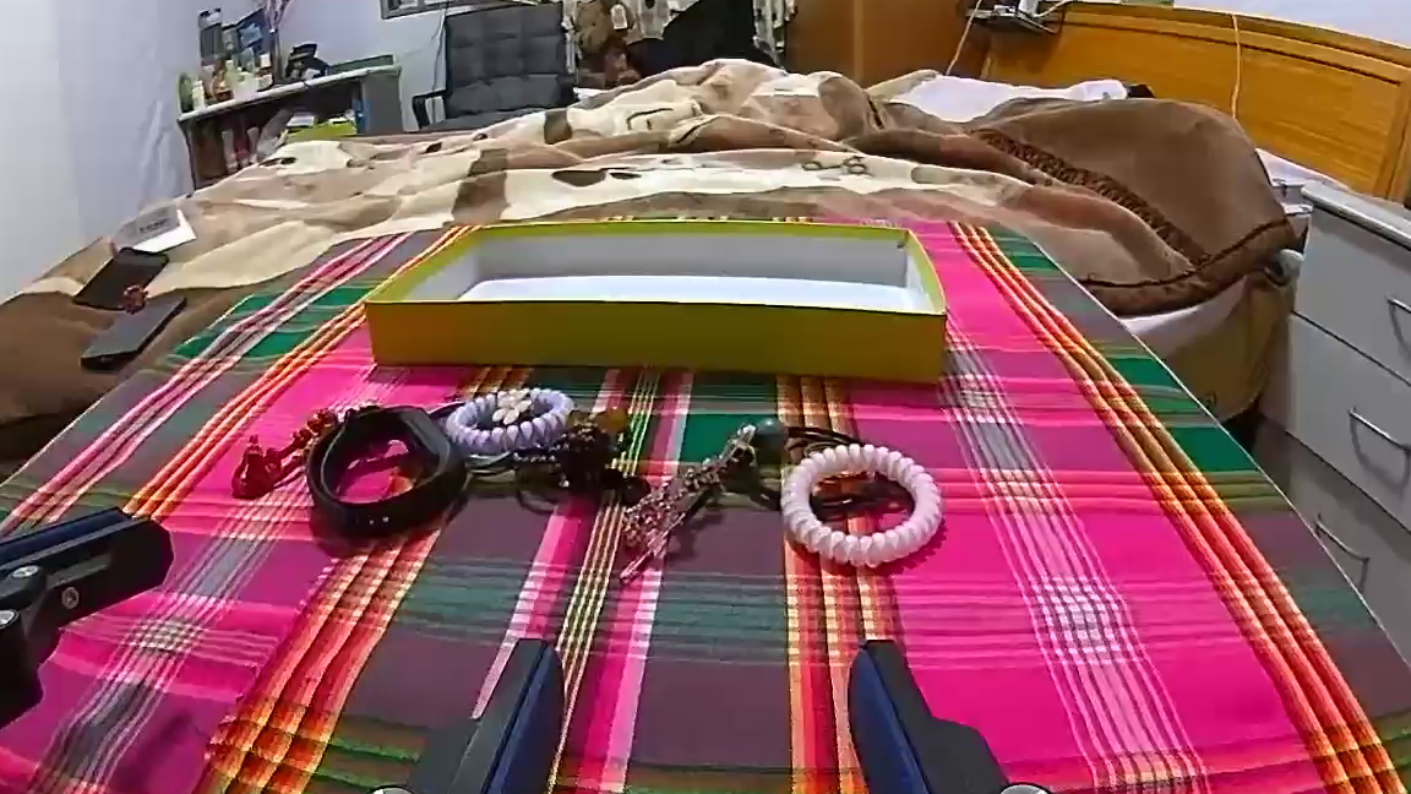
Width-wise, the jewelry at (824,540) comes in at 52 mm.
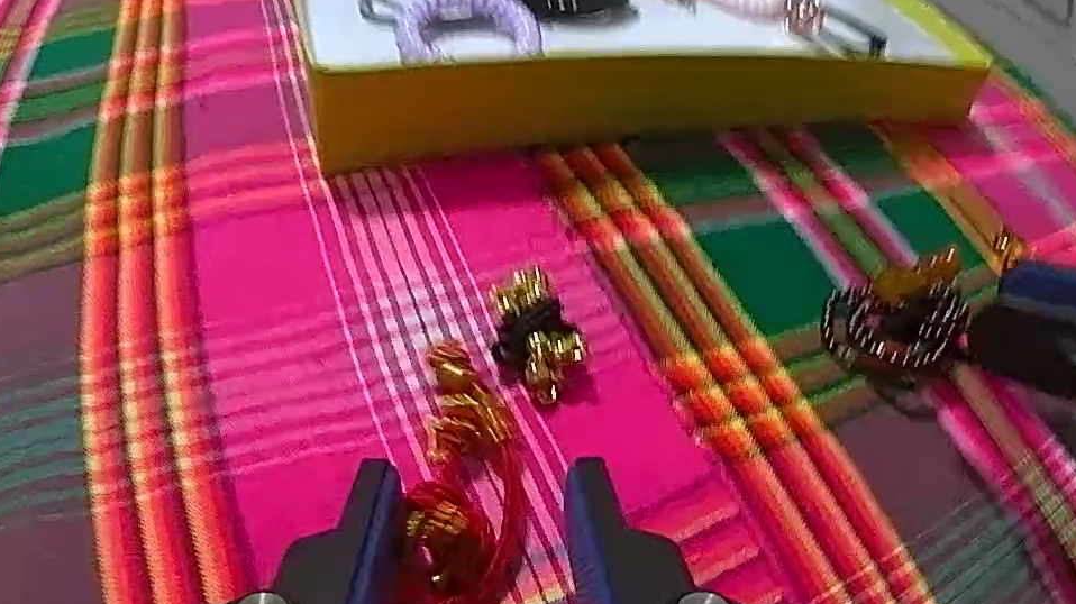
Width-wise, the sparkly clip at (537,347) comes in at 17 mm.
